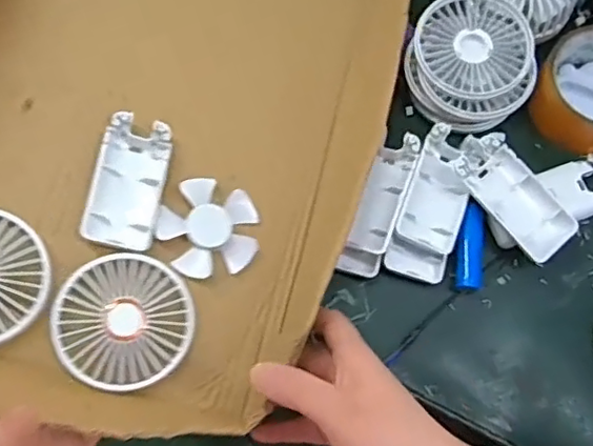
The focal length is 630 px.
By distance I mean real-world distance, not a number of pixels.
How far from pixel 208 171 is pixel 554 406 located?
29.6 centimetres

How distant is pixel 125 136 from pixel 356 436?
0.831 feet

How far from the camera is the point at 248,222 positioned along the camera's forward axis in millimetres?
450

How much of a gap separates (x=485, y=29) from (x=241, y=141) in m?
0.211

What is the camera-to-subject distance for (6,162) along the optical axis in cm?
42.4

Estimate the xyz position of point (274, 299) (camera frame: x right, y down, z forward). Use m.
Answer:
(-0.015, 0.054, 0.445)

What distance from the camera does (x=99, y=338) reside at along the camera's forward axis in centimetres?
39.8

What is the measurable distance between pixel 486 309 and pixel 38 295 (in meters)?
0.310

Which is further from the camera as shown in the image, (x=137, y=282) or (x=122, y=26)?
(x=122, y=26)

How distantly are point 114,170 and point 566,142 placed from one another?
341 mm

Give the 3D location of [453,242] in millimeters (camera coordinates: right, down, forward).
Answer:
(114, 14, 453)

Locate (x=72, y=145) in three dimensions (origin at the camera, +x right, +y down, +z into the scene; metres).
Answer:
(-0.158, -0.054, 0.440)

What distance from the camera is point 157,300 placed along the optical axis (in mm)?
416

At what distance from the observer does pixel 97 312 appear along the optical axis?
1.320 ft

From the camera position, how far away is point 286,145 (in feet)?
1.582

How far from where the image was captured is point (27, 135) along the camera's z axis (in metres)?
0.432

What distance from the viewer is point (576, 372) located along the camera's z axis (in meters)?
0.448

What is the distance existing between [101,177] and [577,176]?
35.0cm

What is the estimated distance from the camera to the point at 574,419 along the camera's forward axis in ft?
1.427

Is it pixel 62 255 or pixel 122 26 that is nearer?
pixel 62 255
